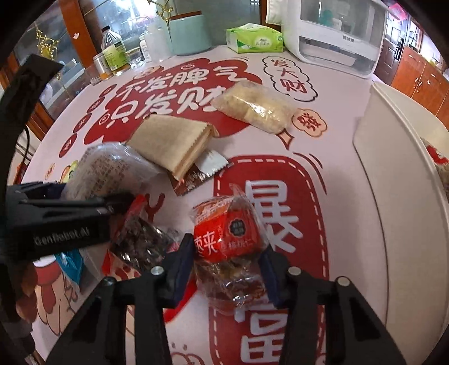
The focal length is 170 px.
Operator: Is the breadth of the red-wrapped snack located at (229,236) smaller than 10 centimeters? Yes or no?
Robot: yes
Operator: how far away is the red-wrapped snack located at (229,236) from the camera in this shot
In centimetres, please.
Robot: 8.8 centimeters
